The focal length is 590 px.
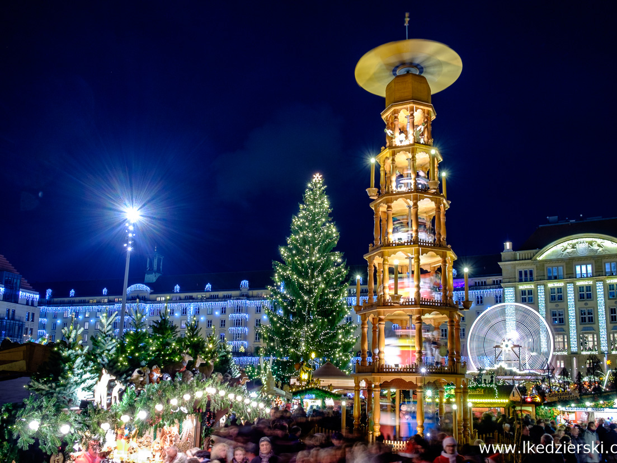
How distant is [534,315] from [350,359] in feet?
41.7

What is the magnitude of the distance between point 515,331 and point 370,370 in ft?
71.4

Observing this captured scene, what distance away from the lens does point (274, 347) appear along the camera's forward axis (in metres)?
38.8

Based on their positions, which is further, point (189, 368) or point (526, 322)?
point (526, 322)

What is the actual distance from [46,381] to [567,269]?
66.4 m

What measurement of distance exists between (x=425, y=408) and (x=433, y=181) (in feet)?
31.3

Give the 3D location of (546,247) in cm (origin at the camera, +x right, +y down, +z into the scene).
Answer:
(2883, 196, 7097)

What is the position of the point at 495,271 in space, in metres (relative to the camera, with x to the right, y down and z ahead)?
(24.82, 5.35, 77.89)

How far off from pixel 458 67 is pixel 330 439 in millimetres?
15981

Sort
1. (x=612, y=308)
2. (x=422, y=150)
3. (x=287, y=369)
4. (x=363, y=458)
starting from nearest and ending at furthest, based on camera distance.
(x=363, y=458) < (x=422, y=150) < (x=287, y=369) < (x=612, y=308)

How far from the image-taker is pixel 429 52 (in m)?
22.3

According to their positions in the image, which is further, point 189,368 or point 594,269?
point 594,269

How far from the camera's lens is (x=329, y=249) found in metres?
41.1

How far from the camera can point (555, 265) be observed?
2804 inches

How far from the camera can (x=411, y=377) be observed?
20.2 meters

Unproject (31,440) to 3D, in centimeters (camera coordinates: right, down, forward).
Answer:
(-555, 419, 1172)

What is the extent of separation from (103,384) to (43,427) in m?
3.08

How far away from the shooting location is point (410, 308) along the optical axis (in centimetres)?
2082

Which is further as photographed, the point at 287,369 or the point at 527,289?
the point at 527,289

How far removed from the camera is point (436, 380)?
66.7 ft

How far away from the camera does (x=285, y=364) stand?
3781 centimetres

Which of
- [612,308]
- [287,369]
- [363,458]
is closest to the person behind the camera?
[363,458]

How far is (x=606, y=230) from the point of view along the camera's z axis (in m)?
71.0
